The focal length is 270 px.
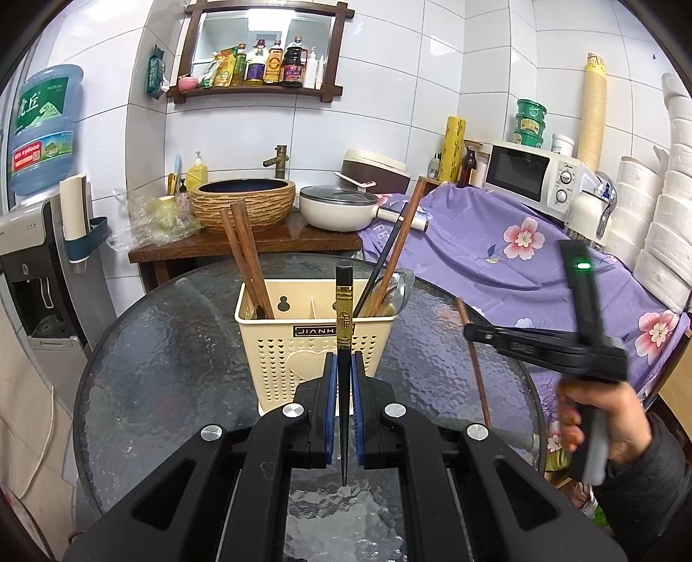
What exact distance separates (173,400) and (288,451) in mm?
316

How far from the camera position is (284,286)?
10.62 inches

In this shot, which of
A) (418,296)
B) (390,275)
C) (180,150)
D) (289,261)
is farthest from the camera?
(180,150)

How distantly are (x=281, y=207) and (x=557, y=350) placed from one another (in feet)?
2.752

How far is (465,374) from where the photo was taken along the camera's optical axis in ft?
1.265

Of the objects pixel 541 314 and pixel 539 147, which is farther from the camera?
pixel 539 147

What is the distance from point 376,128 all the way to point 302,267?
35.74 inches

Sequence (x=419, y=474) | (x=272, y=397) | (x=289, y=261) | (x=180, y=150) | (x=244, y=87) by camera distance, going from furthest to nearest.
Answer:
(x=180, y=150) > (x=244, y=87) > (x=289, y=261) > (x=272, y=397) > (x=419, y=474)

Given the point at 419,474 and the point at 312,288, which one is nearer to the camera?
the point at 419,474

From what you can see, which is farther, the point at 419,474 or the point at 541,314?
the point at 541,314

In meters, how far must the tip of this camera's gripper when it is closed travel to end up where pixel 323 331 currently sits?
0.094

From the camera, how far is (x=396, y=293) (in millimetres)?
243

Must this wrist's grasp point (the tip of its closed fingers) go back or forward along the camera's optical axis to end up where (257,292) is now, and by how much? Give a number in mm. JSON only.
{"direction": "forward", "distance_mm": 108}

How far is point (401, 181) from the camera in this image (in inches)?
41.74

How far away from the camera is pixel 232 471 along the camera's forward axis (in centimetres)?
6.0

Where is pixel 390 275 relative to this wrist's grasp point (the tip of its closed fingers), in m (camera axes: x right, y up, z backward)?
(0.041, 0.049, -0.112)

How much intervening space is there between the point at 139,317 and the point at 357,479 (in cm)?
47.0

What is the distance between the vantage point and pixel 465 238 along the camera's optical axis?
894 millimetres

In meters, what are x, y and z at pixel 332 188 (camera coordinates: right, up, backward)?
(-0.049, 0.386, -0.945)

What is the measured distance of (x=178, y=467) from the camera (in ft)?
0.157

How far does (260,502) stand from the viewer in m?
0.042

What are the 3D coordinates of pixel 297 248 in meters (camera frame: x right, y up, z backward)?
(-0.150, 0.133, -0.816)

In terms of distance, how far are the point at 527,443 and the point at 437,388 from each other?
0.170 metres

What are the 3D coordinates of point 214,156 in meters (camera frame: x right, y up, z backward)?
(-0.575, 0.592, -0.955)

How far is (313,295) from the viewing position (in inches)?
11.06

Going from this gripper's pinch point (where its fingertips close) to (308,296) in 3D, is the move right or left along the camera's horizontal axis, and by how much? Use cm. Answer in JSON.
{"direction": "left", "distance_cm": 3.9}

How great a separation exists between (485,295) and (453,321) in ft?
1.140
